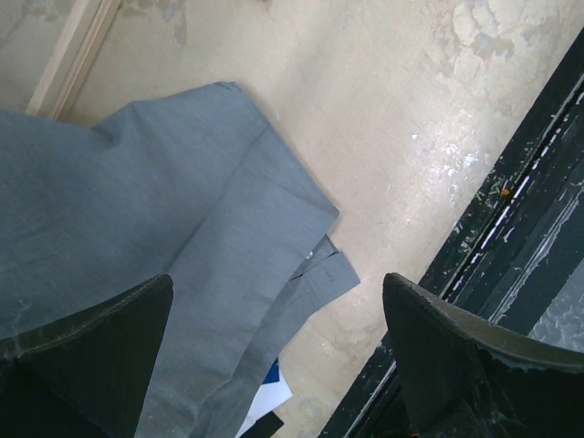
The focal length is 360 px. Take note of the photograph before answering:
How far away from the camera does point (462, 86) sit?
39.2cm

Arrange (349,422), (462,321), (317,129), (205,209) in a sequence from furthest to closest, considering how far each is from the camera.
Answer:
(349,422)
(317,129)
(205,209)
(462,321)

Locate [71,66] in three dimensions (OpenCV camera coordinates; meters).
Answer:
(-0.225, -0.156, 0.351)

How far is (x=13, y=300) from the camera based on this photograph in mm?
223

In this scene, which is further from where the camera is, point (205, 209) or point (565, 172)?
point (565, 172)

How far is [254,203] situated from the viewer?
37.2 centimetres

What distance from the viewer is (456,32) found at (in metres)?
0.384

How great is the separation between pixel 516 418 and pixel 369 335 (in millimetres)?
380

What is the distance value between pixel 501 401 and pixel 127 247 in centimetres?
29.9

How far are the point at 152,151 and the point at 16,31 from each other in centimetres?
20.7

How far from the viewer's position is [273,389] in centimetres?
42.1

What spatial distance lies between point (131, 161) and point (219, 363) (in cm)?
19.3

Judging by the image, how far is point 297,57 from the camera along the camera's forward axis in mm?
382

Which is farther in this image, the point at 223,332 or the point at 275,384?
the point at 275,384

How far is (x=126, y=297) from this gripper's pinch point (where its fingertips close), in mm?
59

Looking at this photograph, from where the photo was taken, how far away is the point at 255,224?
36.8 cm

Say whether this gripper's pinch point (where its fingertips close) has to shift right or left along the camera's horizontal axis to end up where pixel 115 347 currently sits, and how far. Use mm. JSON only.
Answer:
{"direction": "left", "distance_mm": 43}

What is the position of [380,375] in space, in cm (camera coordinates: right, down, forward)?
(10.4, 19.2, 44.1)

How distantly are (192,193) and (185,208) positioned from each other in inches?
0.80

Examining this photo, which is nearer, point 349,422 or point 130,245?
point 130,245

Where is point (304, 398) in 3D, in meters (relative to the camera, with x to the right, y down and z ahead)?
(0.009, 0.216, 0.433)

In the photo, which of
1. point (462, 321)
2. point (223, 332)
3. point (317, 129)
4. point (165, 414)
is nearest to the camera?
point (462, 321)

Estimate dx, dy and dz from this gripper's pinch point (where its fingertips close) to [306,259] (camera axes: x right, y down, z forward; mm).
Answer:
(19, 17, 250)

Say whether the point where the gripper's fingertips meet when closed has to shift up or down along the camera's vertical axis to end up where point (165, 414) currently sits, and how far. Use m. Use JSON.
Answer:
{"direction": "down", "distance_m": 0.070}

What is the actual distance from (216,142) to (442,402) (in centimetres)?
32.2

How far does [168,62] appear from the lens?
37.8 cm

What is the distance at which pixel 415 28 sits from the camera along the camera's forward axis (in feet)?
1.254
